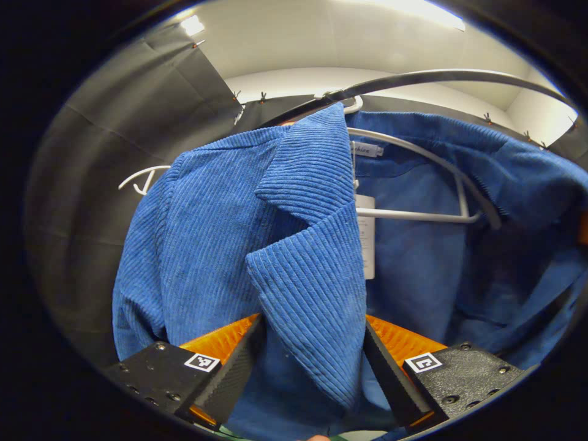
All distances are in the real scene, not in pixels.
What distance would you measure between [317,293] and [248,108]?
1.38m

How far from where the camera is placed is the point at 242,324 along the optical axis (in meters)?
0.12

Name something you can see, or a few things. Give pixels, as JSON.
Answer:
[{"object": "blue corduroy jacket", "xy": [212, 233]}, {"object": "dark rail", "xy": [444, 77]}, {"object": "white hanger", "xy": [414, 214]}]

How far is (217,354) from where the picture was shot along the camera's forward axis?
0.254ft

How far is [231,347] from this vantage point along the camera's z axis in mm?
87

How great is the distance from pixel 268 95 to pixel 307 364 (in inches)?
60.35

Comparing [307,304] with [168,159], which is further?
[168,159]

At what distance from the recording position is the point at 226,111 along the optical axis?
0.95m

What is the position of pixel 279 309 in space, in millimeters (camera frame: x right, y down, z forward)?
(-8, 50, 89)

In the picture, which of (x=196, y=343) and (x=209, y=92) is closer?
(x=196, y=343)

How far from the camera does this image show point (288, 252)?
9.7cm

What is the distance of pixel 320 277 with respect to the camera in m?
0.09

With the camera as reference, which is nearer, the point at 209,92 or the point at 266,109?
the point at 209,92

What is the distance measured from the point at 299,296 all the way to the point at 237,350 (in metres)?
0.05

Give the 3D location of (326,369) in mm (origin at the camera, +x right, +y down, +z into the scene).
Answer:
(14, 91, 76)

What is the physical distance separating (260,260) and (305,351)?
0.199 ft

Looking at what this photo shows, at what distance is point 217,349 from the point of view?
82 mm

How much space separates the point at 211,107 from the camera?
0.82 meters
